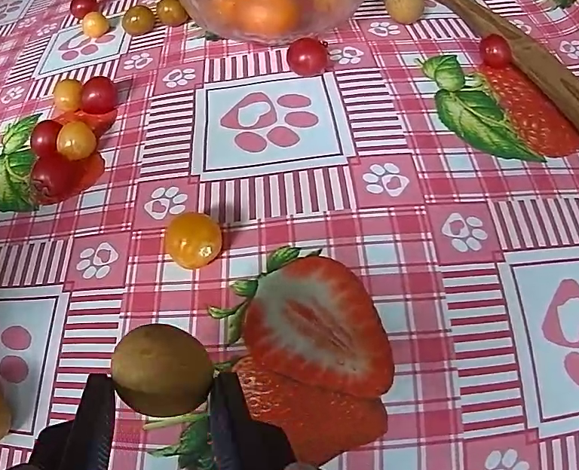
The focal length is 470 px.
Give me the direct distance from the point at (298, 190) to the point at (408, 129). Use centimetres.
6.5
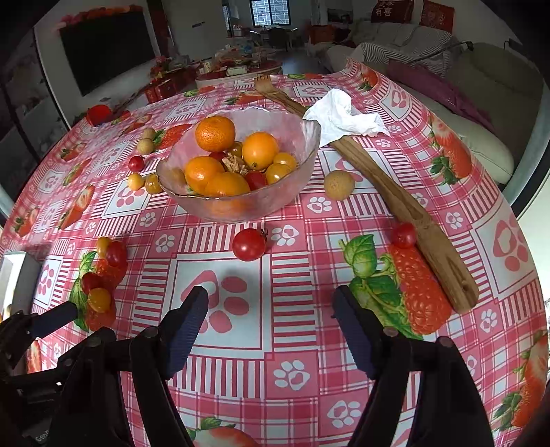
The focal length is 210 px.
Give me the direct distance from the point at (189, 347) to the point at (112, 155). Use centimetres.
37.1
